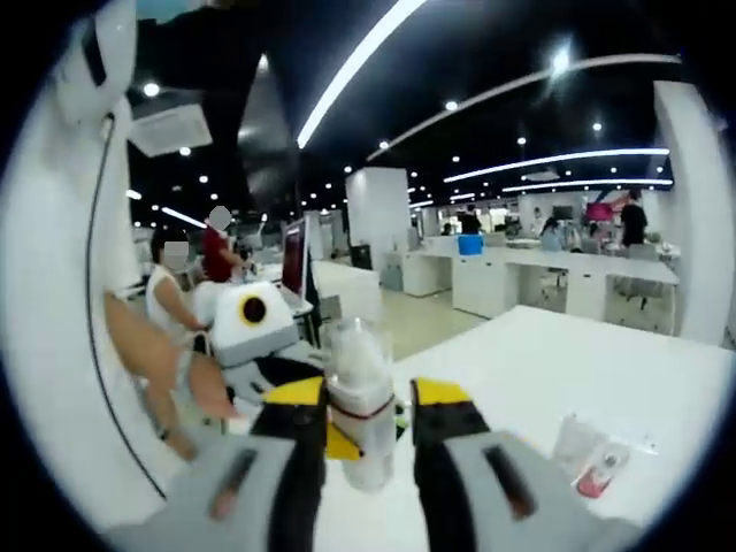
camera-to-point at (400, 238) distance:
4.5 m
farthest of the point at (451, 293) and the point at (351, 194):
The point at (351, 194)
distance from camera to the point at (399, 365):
0.6 m
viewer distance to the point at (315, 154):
4.1 m
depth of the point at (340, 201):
5.6 m
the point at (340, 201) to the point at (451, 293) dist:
3.4 m
